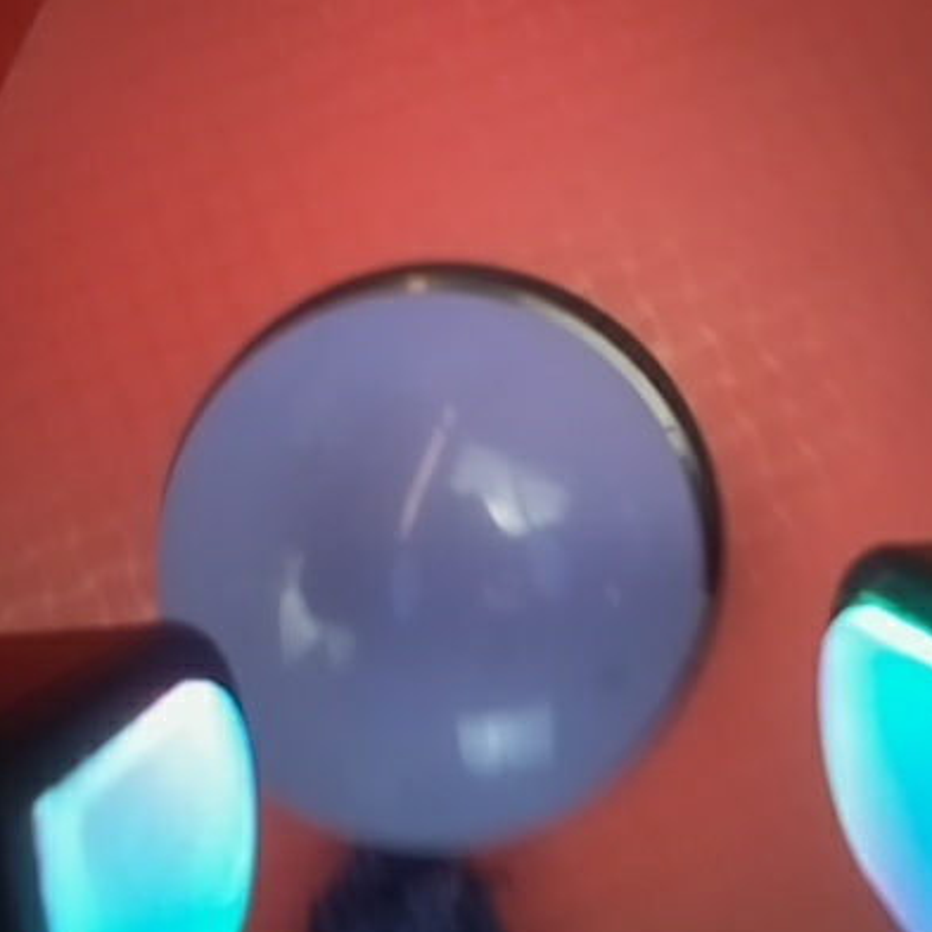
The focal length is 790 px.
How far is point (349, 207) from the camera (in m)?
0.131
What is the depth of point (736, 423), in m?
0.130
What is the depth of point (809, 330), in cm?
13.2
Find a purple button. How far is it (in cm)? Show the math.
Position in the image: (447, 594)
Edge pixels: (301, 314), (592, 795)
Size in pixels = sqrt((592 - 301)**2 + (795 - 314)**2) = 562 px
Actual size ~ 7.0 cm
Depth = focal length * actual size / size in pixels = 790 * 7.0 / 562 = 9.8 cm
